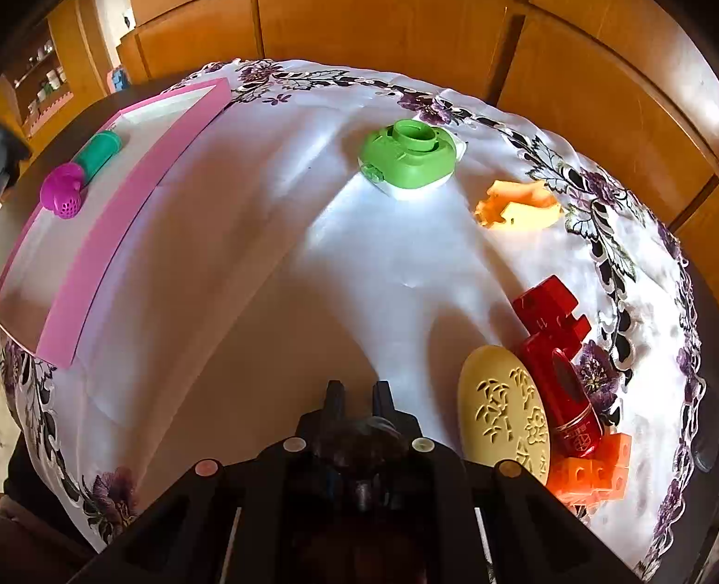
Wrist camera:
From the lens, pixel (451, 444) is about 110 millimetres away.
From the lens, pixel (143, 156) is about 142 millimetres away.
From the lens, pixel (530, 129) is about 243 millimetres away.
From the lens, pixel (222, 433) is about 105 millimetres away.
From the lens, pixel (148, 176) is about 156 millimetres away.
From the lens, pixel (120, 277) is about 135 millimetres away.
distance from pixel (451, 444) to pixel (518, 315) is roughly 81 millimetres
